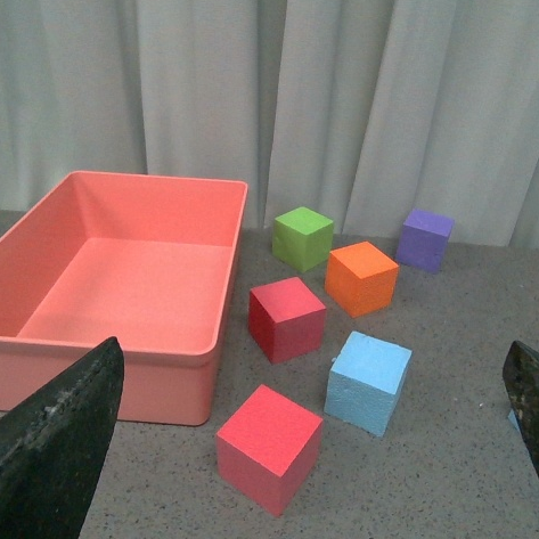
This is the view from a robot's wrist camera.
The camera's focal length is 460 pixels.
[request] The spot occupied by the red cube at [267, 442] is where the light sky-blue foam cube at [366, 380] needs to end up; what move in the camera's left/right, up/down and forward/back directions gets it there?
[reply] Left 84 millimetres, down 33 millimetres, back 56 millimetres
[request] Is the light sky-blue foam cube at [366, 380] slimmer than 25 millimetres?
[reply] No
